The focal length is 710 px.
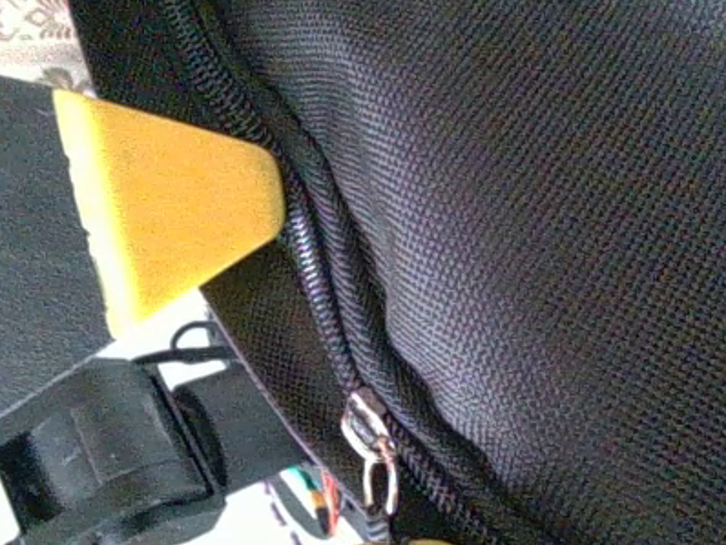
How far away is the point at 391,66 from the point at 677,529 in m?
0.077

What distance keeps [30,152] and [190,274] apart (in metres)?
0.027

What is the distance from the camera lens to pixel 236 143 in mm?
118

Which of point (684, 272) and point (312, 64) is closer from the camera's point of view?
point (684, 272)

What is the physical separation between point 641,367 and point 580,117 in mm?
37

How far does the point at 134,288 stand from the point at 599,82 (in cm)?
7.4

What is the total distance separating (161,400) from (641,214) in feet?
0.899

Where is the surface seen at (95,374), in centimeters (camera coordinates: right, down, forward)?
(-11.5, 4.4, 30.8)

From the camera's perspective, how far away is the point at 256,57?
129 millimetres

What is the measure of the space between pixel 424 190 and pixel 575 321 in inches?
1.14

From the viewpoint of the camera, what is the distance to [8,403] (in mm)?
100

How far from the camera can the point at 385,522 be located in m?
0.101

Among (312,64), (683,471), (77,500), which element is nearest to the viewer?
(683,471)

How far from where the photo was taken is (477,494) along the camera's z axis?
0.097 meters

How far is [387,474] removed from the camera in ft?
0.349

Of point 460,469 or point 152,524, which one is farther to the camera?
point 152,524

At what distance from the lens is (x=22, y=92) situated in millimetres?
97

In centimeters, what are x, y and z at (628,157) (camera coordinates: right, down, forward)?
(3.7, -1.6, 10.0)

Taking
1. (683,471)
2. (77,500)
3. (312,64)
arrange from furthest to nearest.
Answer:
1. (77,500)
2. (312,64)
3. (683,471)

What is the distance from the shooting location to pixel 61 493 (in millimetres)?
285

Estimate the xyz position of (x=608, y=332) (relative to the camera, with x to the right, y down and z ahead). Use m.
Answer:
(0.033, 0.008, 0.094)

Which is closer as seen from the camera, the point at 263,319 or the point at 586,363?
the point at 586,363

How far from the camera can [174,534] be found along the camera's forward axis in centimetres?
30.4
